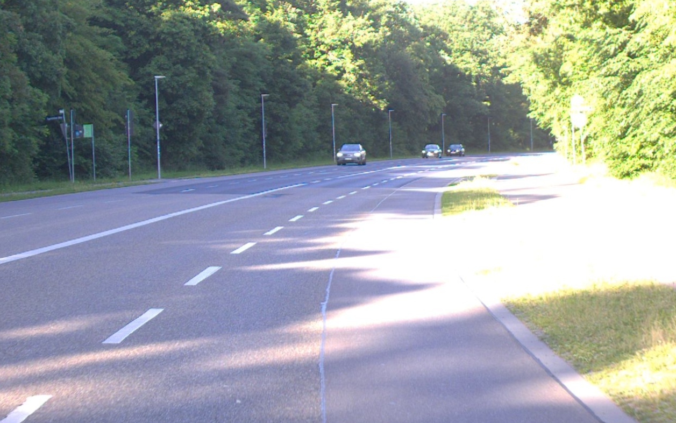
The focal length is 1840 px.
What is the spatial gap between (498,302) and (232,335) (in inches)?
166

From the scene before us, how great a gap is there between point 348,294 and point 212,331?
12.9 ft

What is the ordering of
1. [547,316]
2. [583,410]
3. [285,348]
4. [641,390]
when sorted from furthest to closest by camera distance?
[547,316] > [285,348] > [641,390] > [583,410]

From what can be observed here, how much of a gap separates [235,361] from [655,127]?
157 ft

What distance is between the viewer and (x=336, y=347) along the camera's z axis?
14.0 metres

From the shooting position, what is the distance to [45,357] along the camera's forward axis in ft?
43.2

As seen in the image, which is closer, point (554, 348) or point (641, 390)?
point (641, 390)

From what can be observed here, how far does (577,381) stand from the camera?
1225cm

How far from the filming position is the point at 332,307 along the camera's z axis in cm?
1715

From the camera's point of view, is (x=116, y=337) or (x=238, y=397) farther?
(x=116, y=337)

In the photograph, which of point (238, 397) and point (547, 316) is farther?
point (547, 316)

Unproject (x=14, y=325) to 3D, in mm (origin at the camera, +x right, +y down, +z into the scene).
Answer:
(-2713, 946, 15409)

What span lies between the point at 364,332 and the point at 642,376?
3.41 meters

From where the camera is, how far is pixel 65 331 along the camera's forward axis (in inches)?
590

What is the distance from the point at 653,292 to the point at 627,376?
590cm

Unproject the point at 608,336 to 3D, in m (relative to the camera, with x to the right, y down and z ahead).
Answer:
(2.13, 0.98, 14.62)

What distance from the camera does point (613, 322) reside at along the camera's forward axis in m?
15.6

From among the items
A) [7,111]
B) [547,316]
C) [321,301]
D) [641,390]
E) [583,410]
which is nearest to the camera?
[583,410]

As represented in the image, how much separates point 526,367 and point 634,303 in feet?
13.7

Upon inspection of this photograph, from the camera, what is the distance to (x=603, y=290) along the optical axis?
1879 centimetres

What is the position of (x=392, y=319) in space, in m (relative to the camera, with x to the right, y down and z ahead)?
(0.48, 0.95, 16.34)

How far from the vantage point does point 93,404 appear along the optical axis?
35.2 ft

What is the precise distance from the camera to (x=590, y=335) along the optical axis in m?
14.8
